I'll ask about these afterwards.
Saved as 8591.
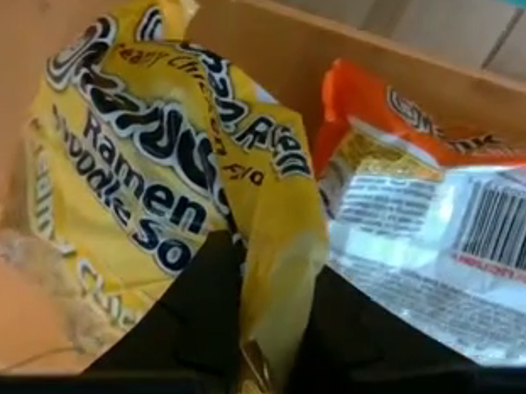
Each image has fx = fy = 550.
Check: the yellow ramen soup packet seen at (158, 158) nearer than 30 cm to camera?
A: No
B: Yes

B

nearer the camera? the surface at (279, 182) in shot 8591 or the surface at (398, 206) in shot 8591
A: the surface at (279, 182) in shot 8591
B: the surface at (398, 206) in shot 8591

A

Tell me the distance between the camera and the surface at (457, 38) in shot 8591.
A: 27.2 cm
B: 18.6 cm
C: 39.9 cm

B

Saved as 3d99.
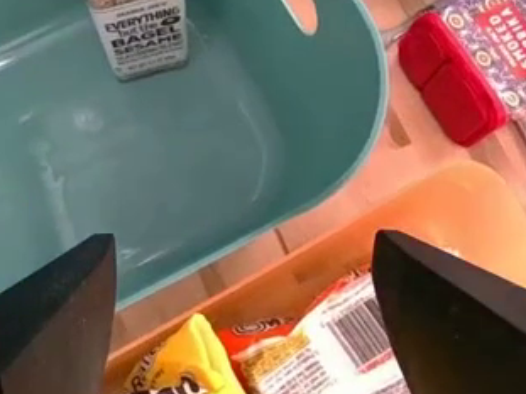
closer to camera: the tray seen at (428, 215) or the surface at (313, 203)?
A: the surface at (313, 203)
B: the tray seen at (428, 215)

A

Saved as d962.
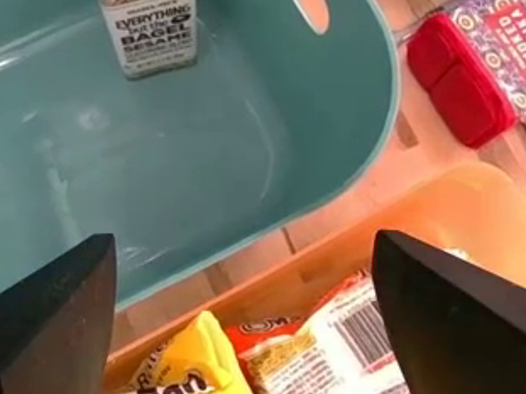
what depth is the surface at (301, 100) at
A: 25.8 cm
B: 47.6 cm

A

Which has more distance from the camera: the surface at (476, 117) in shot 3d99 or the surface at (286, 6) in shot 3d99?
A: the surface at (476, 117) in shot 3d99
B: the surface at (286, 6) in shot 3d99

A

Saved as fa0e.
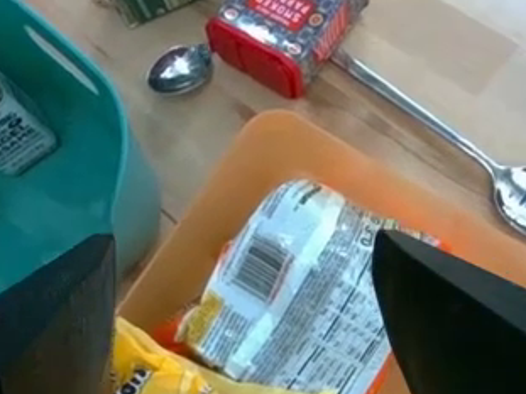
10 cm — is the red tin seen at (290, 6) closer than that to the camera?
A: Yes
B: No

B

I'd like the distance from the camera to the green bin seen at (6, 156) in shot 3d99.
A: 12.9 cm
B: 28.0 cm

B

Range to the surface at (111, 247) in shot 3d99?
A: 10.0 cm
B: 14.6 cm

A

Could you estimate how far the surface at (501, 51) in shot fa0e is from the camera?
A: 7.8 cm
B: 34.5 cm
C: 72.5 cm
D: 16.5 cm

B

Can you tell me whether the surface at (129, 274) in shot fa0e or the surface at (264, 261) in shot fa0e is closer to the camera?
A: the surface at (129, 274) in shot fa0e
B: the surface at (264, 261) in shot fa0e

B

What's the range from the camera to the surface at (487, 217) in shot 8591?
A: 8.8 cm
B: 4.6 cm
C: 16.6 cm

C

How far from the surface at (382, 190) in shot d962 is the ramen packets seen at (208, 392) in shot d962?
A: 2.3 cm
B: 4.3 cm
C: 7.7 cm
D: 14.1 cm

D

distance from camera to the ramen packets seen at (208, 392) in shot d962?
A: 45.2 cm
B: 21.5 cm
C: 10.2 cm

B

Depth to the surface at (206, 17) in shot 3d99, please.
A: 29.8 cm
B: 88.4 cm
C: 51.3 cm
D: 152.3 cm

A

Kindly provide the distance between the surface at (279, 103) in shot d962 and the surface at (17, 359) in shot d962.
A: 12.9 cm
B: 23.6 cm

B

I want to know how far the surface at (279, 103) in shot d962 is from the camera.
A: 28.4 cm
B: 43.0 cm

A

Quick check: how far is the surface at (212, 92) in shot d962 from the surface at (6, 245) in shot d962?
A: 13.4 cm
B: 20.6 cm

A

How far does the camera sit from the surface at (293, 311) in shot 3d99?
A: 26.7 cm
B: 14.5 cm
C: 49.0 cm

A

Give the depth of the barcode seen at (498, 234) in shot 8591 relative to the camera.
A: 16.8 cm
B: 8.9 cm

A

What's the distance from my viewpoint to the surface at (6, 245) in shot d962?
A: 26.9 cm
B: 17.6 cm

A

